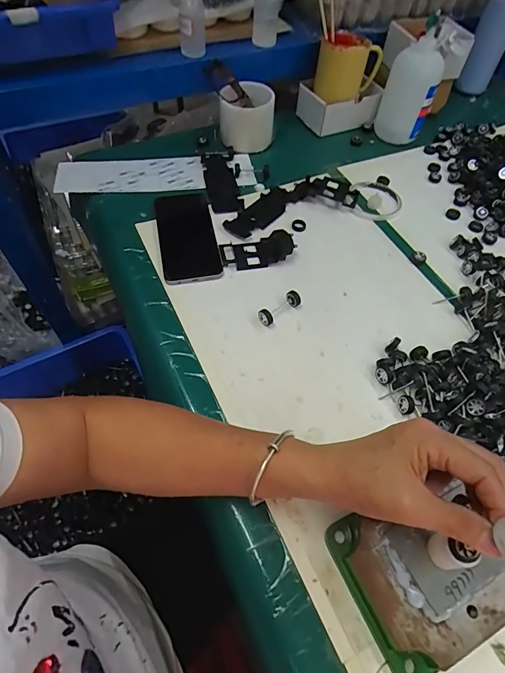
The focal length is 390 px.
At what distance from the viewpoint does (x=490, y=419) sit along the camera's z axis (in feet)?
1.251

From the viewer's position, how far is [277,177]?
598mm

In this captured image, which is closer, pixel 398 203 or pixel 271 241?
pixel 271 241

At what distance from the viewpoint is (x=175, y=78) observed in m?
0.607

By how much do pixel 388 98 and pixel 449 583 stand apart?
2.266ft

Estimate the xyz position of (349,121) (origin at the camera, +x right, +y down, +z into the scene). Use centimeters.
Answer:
(16.7, -37.1, 67.5)

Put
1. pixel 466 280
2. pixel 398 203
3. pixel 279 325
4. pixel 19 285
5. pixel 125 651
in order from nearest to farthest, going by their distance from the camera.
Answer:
pixel 125 651
pixel 279 325
pixel 466 280
pixel 398 203
pixel 19 285

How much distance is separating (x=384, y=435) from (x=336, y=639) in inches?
6.61

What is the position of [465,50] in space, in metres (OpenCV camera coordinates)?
(0.356, -0.477, 0.653)

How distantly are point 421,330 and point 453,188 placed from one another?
304 mm

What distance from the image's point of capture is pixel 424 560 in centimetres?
29.7

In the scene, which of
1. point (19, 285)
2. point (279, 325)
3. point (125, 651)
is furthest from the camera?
point (19, 285)

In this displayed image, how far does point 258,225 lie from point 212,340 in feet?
0.651

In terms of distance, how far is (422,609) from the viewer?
28.8cm

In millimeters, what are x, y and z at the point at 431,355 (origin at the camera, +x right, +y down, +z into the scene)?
(200, 22, 437)

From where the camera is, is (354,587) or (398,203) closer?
(354,587)

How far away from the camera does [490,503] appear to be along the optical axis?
0.788 feet

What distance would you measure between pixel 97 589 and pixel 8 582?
7.76 inches

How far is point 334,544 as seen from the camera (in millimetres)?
335

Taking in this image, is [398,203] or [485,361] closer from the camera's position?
[485,361]

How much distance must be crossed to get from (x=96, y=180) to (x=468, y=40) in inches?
25.50

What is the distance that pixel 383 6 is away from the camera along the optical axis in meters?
0.667

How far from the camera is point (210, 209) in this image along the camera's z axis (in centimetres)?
56.8
